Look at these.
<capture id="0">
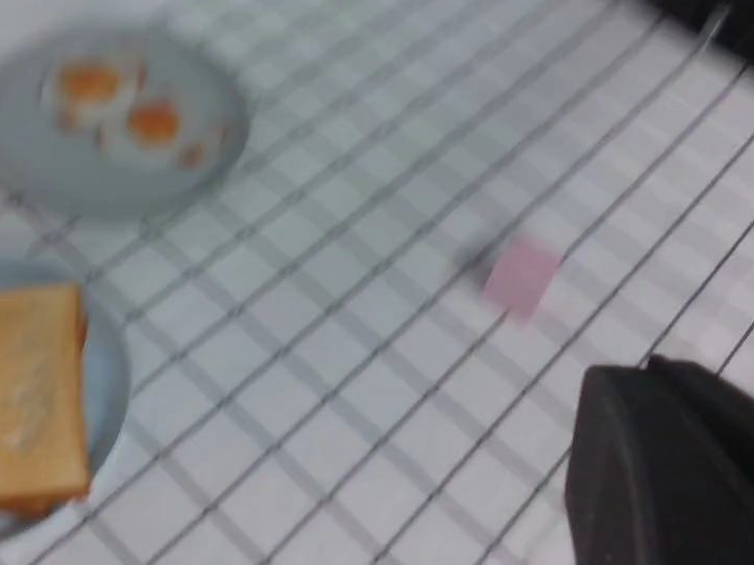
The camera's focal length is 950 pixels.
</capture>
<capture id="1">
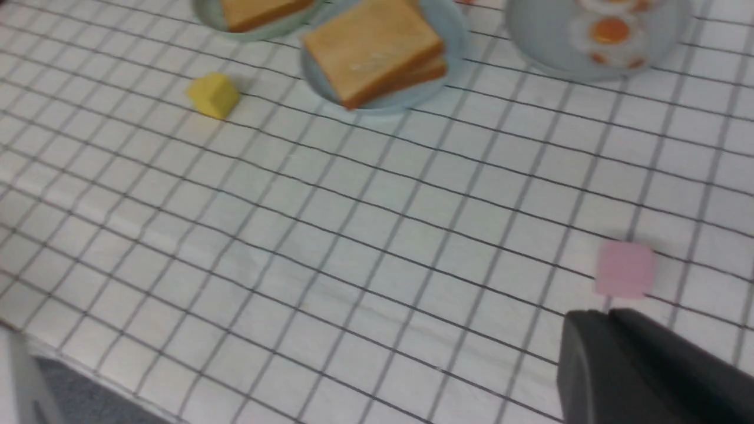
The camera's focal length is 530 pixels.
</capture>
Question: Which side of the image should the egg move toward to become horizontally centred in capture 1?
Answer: left

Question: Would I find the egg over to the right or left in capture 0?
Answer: left

